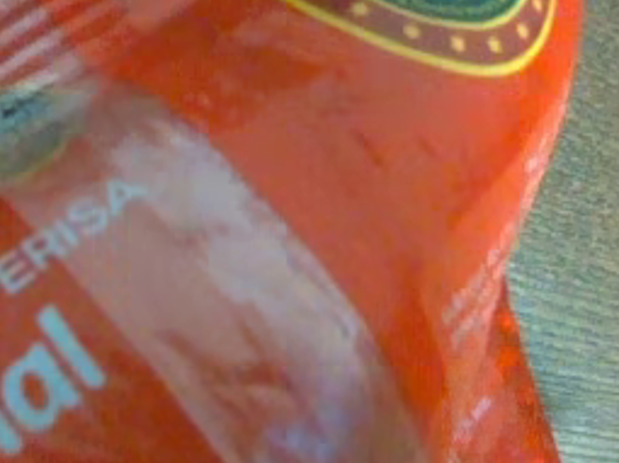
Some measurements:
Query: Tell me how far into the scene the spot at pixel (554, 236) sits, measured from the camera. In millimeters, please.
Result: 135
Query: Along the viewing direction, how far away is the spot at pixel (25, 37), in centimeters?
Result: 9.3
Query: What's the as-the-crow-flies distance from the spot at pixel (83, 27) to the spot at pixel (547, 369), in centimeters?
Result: 9.9
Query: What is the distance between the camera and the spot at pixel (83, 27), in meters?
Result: 0.095
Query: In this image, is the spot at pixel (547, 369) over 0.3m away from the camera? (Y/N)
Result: N
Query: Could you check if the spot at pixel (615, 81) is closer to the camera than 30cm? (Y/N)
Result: Y
